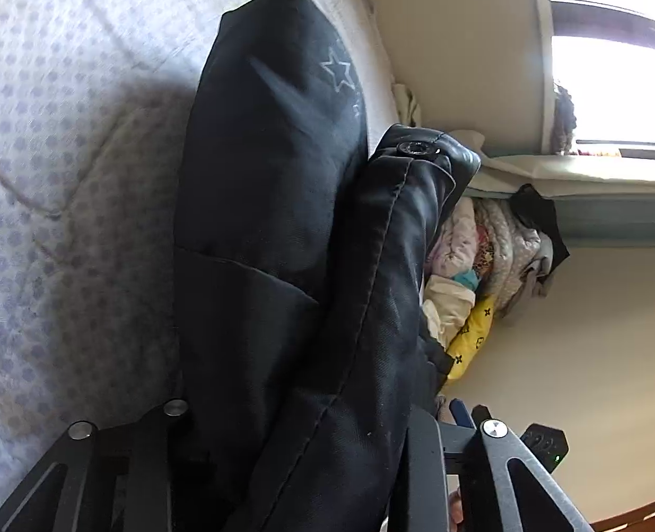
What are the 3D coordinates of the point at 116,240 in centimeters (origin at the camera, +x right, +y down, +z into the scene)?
(-6.2, -0.8, 8.2)

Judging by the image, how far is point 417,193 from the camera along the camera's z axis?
0.097 meters

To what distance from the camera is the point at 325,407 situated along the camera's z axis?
0.217 ft

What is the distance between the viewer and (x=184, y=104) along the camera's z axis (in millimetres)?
112

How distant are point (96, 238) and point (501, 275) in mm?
1098

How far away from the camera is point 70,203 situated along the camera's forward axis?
0.217 ft

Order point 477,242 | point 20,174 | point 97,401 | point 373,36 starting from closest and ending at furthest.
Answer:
point 20,174 < point 97,401 < point 373,36 < point 477,242

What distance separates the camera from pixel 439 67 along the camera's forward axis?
2.637 feet

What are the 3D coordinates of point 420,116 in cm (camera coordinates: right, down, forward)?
(29.9, -45.8, 91.5)

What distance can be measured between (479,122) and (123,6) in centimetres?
111.2

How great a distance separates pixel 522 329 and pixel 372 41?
122.2 cm

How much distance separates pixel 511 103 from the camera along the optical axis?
841 millimetres

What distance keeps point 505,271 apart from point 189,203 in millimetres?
1068

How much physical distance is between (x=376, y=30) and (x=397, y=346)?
0.889m

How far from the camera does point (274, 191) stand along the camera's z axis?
0.071 m

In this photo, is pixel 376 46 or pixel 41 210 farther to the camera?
pixel 376 46

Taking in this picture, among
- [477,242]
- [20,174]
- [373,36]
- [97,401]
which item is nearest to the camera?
[20,174]

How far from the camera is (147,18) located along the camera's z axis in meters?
0.087

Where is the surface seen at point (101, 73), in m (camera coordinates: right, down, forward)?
(-0.070, -0.062, 0.072)

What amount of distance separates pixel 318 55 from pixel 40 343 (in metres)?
0.110

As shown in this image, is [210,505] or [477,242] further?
[477,242]

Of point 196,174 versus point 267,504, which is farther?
point 196,174

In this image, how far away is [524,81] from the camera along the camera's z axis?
759mm
